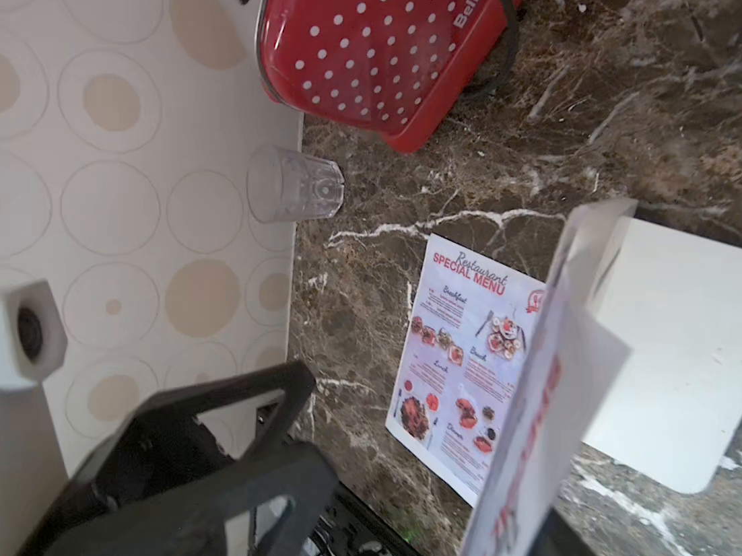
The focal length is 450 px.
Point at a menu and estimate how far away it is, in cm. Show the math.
Position in the image: (477, 305)
Opposite edges: (428, 465), (489, 258)
Apparent size = √((489 − 428)² + (465 − 258)²) = 216 px
Real size ≈ 20.7 cm
Depth = focal length × real size / apparent size = 450 × 20.7 / 216 = 43.1 cm
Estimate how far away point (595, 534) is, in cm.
33.6
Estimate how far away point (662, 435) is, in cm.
28.9
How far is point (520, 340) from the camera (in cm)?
37.4
